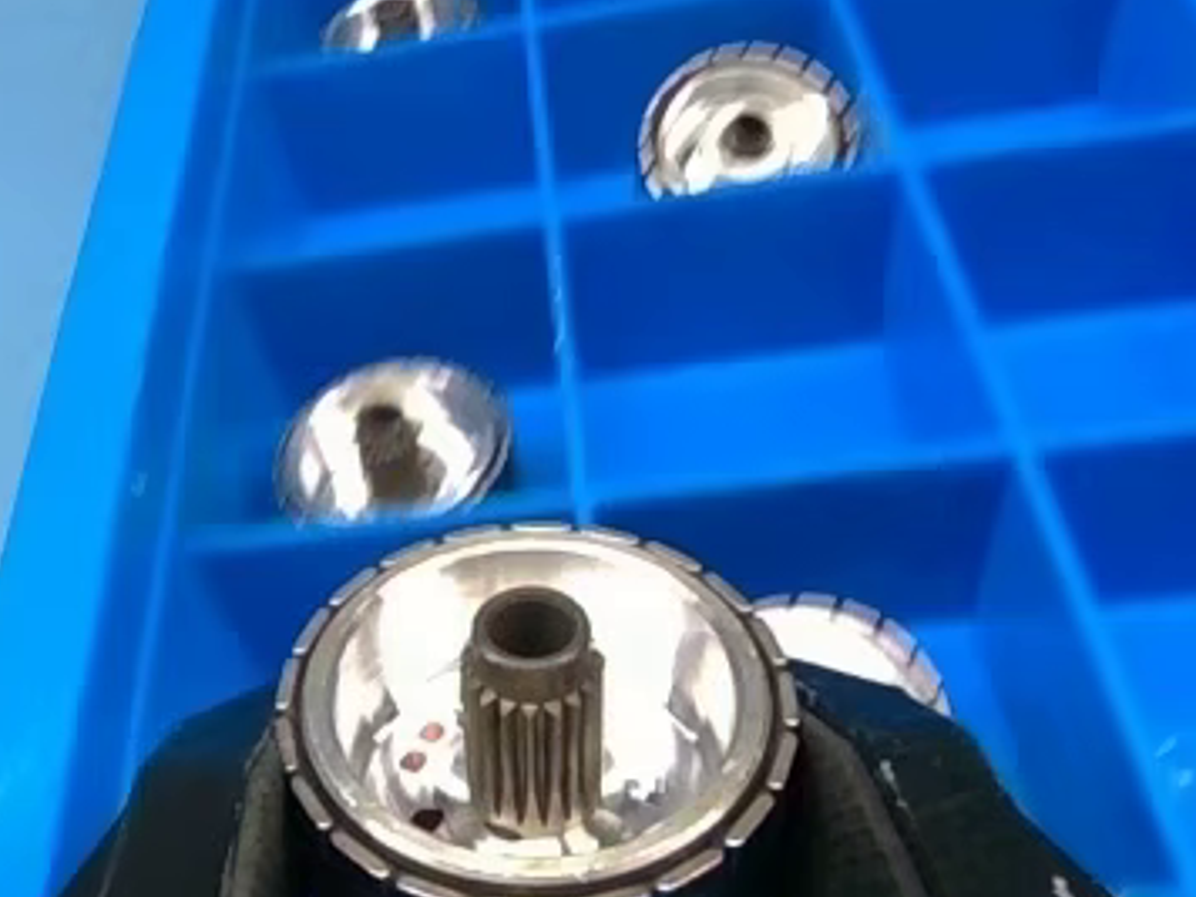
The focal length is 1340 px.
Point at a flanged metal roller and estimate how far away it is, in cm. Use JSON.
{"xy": [539, 764], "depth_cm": 8.5}
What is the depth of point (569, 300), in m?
0.20
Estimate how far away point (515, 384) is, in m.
0.21
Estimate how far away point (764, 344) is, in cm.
20.7
